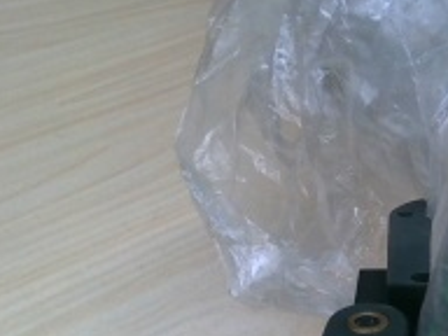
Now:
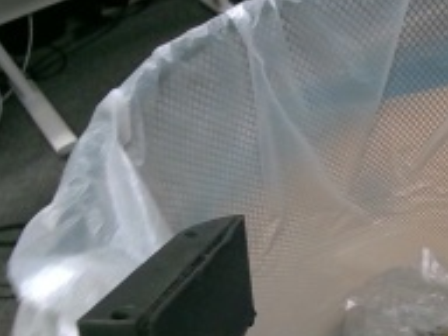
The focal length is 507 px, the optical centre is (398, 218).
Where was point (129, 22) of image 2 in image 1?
out of view
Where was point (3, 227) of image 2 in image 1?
hidden
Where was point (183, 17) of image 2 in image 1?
out of view
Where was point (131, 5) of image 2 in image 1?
out of view
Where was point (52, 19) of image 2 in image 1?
out of view
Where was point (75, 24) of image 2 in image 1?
out of view
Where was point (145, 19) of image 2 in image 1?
out of view
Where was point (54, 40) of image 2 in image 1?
out of view
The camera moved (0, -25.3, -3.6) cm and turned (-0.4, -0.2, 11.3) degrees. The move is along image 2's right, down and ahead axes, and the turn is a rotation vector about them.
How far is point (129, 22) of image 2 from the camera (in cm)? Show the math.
Match in image 1: out of view, so can't triangulate
Estimated depth ≈ 195.5 cm
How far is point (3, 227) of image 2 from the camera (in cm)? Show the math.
Match in image 1: hidden, so can't triangulate
Estimated depth ≈ 131.8 cm
